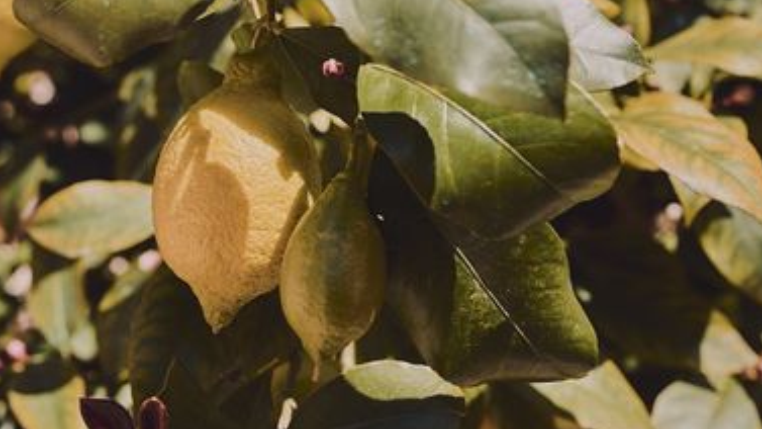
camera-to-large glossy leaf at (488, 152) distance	65 cm
